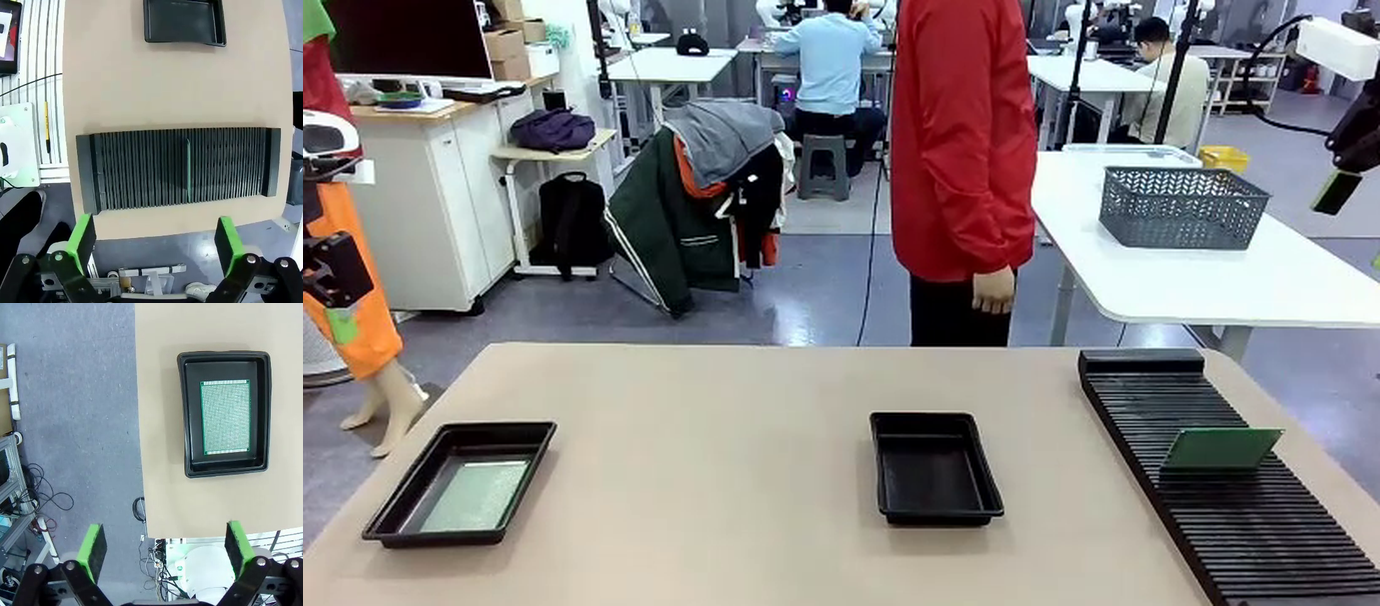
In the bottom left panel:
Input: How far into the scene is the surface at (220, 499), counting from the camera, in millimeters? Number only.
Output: 401
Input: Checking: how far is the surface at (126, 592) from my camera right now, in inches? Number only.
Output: 71.8
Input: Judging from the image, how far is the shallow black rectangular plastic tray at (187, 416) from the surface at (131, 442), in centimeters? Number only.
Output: 99.2
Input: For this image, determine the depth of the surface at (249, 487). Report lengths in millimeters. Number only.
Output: 388
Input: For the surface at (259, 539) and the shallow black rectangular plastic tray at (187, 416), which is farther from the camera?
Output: surface at (259, 539)
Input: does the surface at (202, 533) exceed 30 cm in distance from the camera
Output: yes
